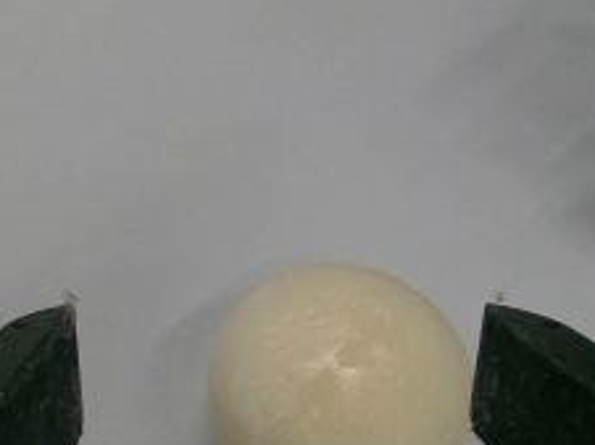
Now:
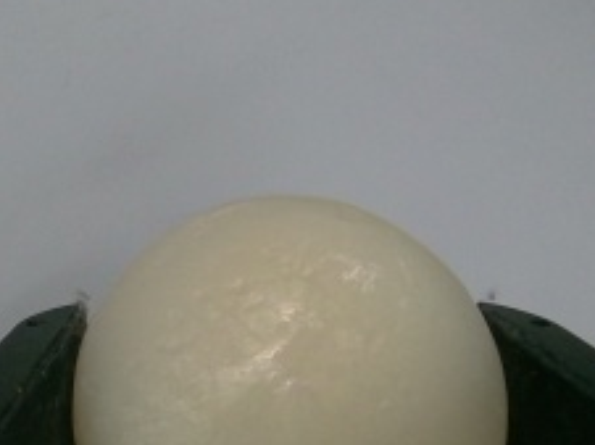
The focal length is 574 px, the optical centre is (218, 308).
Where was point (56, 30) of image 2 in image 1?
out of view
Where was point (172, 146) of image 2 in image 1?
[13, 294]
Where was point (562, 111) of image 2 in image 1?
[401, 239]
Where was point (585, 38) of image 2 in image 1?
[426, 165]
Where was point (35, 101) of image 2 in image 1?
out of view
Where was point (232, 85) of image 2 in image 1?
[80, 228]
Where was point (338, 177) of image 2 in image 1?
[176, 319]
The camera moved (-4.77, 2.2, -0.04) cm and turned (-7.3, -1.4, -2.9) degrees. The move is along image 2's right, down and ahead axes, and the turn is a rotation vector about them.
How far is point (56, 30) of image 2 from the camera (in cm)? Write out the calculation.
In image 1: out of view, so can't triangulate
Estimated depth ≈ 21.3 cm
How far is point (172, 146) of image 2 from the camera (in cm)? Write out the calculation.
In image 1: (13, 294)
Lens distortion: small
Corrected for the turn = (13, 294) rotated by (7.3, 1.4, 2.9) degrees = (29, 211)
Shift in x = 29 - 172 = -143 px
Pixels from centre = 29 - 218 = -189 px
Depth = (focal length * move right - pixels from centre * move ahead) / shift = (574 * (-4.77) - (-189) * (-0.04)) / (-143) = (-2737.98 - 7.56) / (-143) = -2745.54 / (-143) = 19.2 cm
